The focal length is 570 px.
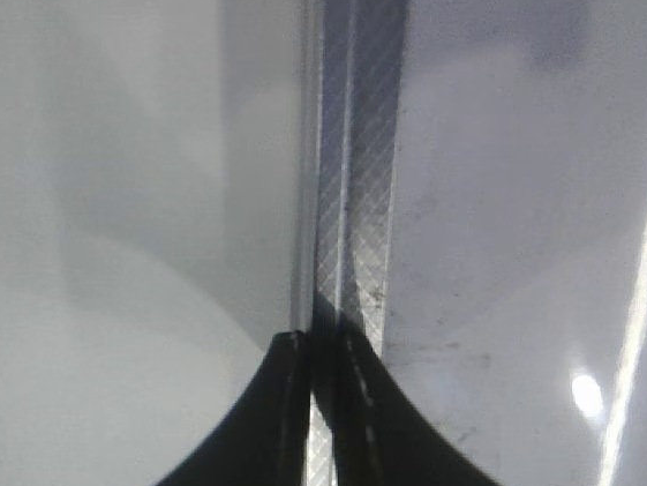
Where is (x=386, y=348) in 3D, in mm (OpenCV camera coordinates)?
(14, 23, 125)

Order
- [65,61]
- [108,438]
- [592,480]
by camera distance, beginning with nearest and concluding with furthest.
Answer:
[65,61] < [108,438] < [592,480]

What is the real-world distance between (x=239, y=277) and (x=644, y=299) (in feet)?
0.303

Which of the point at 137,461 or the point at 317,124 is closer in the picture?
the point at 317,124

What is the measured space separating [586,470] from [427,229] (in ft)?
0.274

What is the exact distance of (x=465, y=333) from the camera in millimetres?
128

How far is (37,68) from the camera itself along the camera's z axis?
0.315ft

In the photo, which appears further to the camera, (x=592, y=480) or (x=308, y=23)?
(x=592, y=480)

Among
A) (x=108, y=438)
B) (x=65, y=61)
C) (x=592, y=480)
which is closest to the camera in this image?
(x=65, y=61)

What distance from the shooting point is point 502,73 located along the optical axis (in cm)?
10.8

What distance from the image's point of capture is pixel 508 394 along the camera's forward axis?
0.136 m

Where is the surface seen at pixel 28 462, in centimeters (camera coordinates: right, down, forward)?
(-6.3, 4.7, 12.3)

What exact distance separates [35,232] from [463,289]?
0.087m

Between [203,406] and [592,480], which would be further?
[592,480]

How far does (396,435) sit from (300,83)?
63 millimetres

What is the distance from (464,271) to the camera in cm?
12.2

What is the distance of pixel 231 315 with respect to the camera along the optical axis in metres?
0.120

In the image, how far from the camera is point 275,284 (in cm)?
11.9

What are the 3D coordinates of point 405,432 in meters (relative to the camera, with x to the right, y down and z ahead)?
(0.011, 0.027, 0.081)

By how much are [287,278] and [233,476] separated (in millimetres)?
54

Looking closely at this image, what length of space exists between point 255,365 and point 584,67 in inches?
3.55

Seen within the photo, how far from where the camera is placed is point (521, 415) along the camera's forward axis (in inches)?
5.48

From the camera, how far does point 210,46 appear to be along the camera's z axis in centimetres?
10.0
